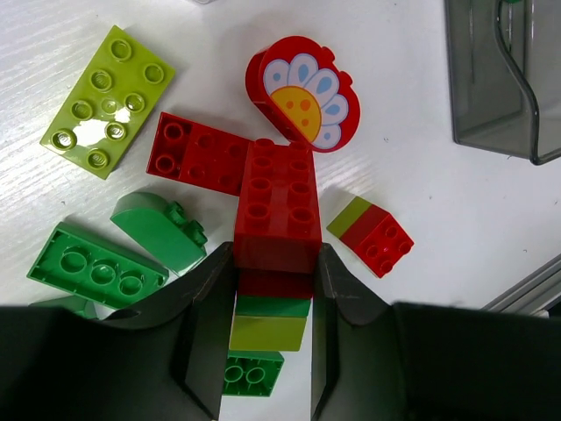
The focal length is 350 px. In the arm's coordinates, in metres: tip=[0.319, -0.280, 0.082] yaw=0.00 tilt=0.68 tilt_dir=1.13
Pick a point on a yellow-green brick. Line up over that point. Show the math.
Yellow-green brick: pixel (359, 205)
Spot straight below the gripper: (266, 252)
Gap right in the picture: about 0.081 m
Gap up in the picture: about 0.001 m
Picture right, in the arm's axes = (cos(yaw), sin(yaw)) = (cos(0.00), sin(0.00)) = (1.000, 0.000)
Picture up, in the arm's axes = (-sin(yaw), cos(yaw)) = (0.000, 1.000)
Move = gap right * picture right + gap up * picture up = 0.081 * (1.000, 0.000) + 0.001 * (0.000, 1.000) = (0.081, 0.001) m
Target = tip + move = (0.319, -0.280) + (0.081, 0.001) = (0.400, -0.279) m
Length of the move = sqrt(0.081^2 + 0.001^2) = 0.081 m
Lined up already (within 0.02 m)? 0.081 >= 0.02, so no
